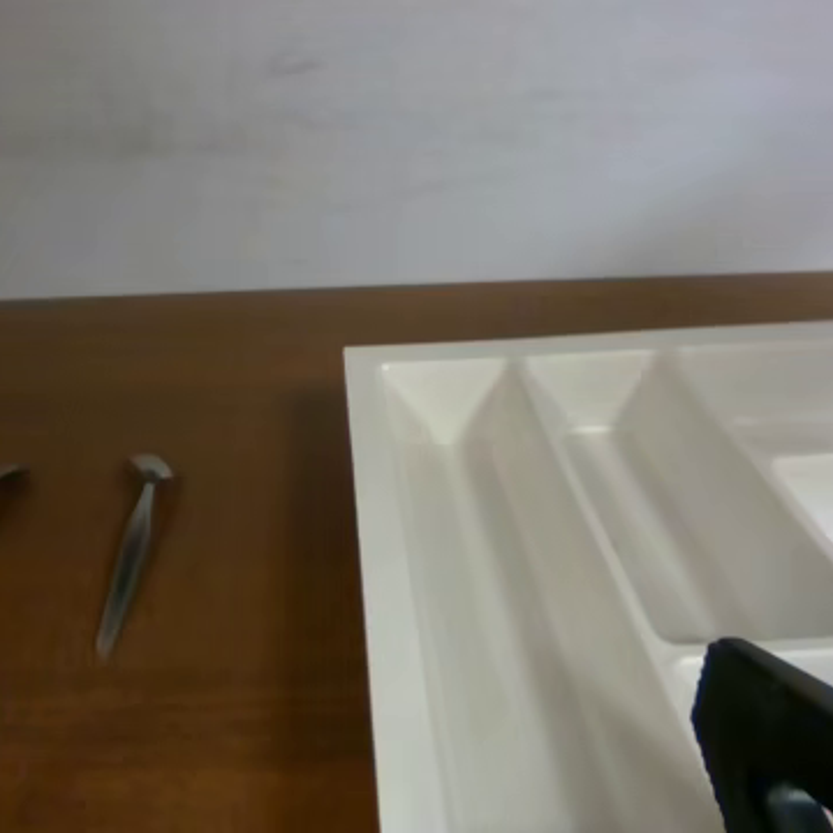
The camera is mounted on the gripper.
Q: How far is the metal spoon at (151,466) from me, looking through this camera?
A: ~41.8cm
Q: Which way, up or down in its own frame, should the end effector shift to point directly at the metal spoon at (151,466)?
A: down
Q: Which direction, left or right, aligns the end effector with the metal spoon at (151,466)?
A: left
